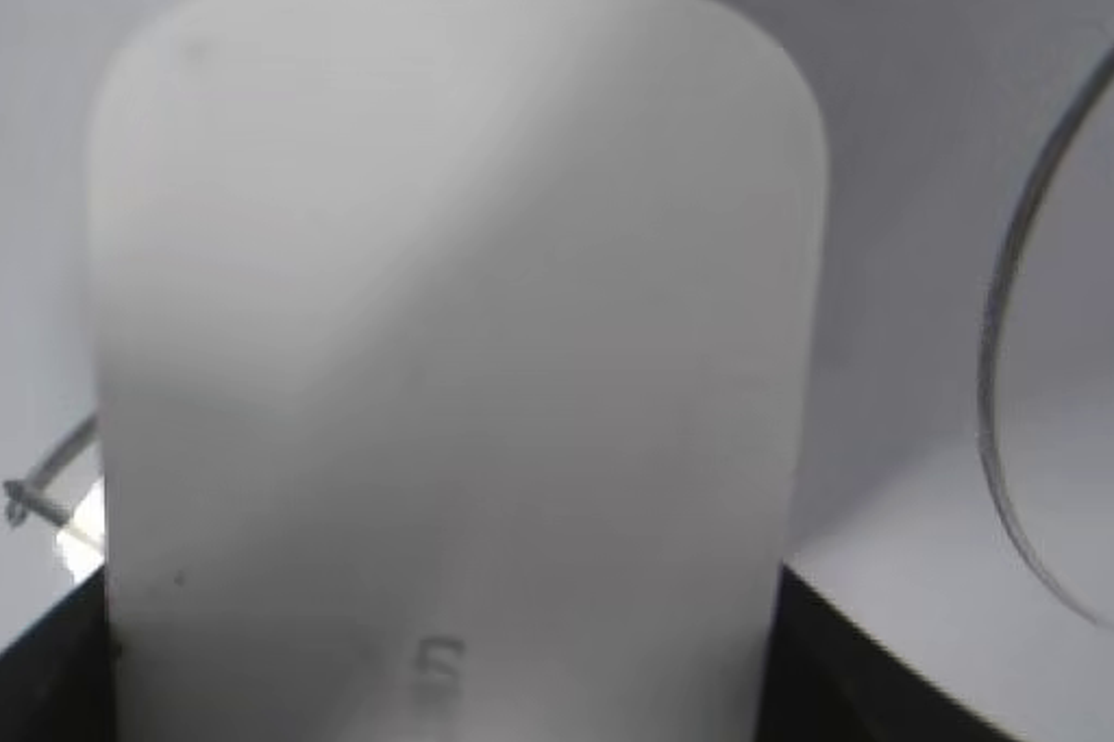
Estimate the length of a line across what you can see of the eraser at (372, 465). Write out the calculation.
Actual size ≈ 6.1 cm
Edge pixels: (103, 465), (793, 465)
Size in the image = 793 − 103 = 690 px
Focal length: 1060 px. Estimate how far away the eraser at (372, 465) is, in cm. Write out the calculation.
Distance from the camera = focal length × actual size / size in the image = 1060 × 6.1 / 690 = 9.4 cm
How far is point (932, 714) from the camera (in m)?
0.084
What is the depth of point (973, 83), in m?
0.132
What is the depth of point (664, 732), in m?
0.098
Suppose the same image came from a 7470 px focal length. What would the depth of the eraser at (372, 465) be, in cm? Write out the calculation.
Distance from the camera = focal length × actual size / size in the image = 7470 × 6.1 / 690 = 66.0 cm
